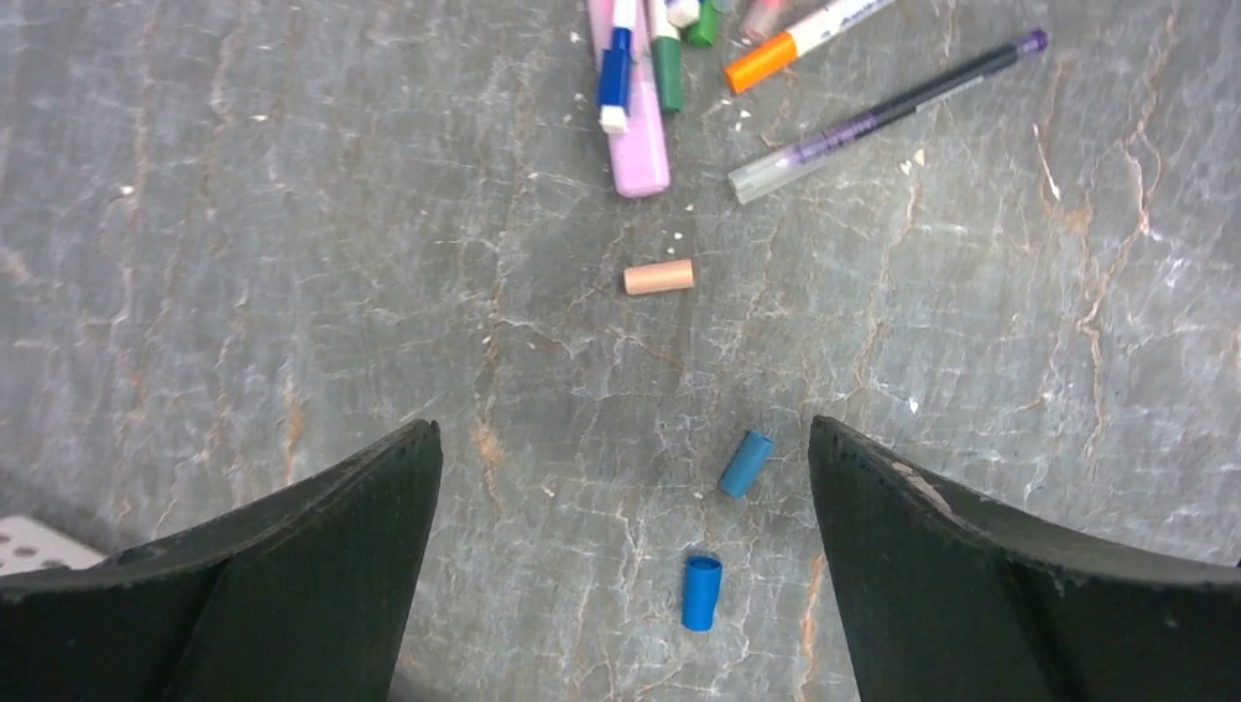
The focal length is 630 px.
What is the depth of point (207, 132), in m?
0.303
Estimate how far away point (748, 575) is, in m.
0.302
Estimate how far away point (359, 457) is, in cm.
11.7
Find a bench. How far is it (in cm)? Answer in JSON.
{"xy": [220, 220], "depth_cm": 30.7}
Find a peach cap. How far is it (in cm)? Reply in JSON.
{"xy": [657, 277], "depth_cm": 28.2}
